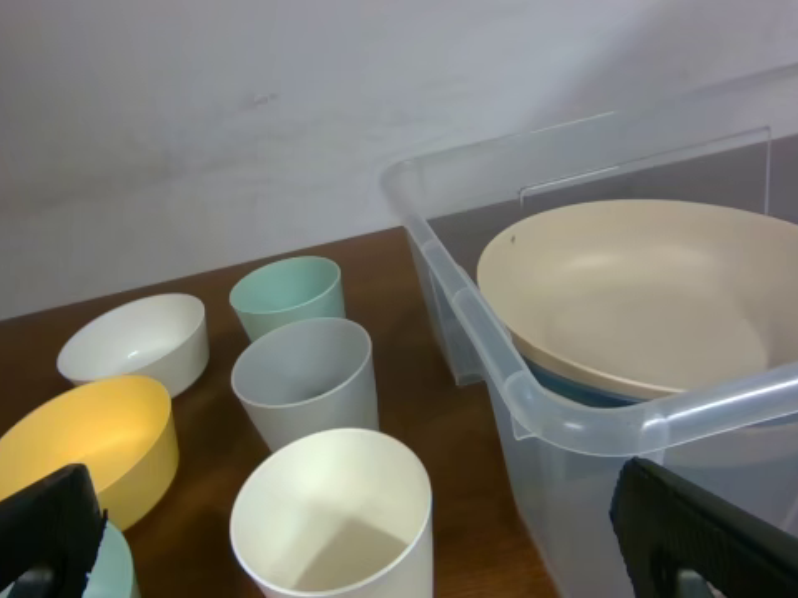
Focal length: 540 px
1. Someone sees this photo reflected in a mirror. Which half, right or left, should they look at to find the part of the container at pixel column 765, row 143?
left
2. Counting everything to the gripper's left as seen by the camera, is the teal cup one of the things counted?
yes
